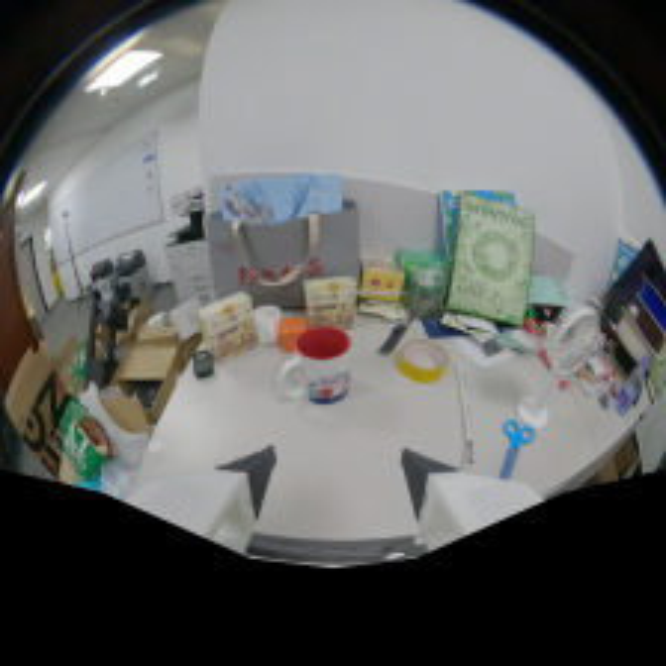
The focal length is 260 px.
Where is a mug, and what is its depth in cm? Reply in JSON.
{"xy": [319, 364], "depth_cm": 34.2}
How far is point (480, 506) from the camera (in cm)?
6.1
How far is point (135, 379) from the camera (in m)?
1.17
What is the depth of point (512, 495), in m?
0.06
